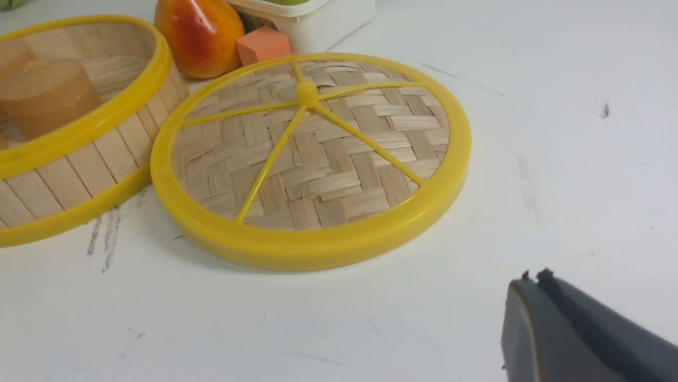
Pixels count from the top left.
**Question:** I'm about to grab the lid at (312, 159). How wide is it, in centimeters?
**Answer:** Around 20.8 cm across.

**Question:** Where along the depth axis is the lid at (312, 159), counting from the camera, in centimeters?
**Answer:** Maybe 29.8 cm.

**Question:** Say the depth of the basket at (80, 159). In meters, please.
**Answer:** 0.319 m from the camera.

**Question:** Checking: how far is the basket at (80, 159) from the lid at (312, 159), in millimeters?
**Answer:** Somewhere around 156 mm.

